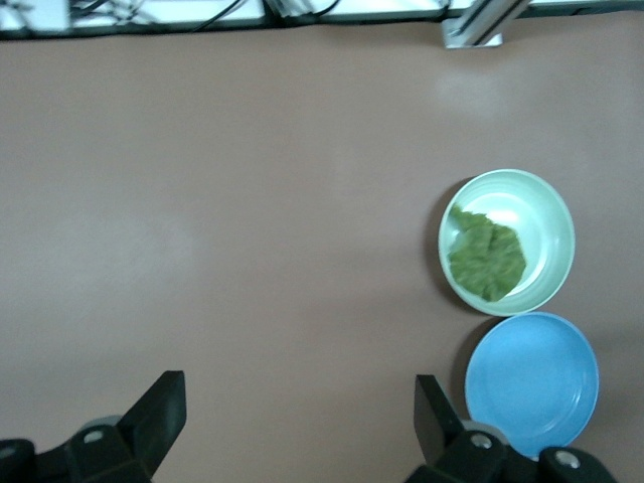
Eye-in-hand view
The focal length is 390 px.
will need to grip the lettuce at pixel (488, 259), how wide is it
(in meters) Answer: 0.108 m
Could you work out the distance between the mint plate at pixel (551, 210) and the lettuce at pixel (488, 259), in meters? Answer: 0.116 m
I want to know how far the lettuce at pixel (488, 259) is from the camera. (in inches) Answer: 21.0 in
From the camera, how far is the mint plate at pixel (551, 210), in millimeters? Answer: 544 mm
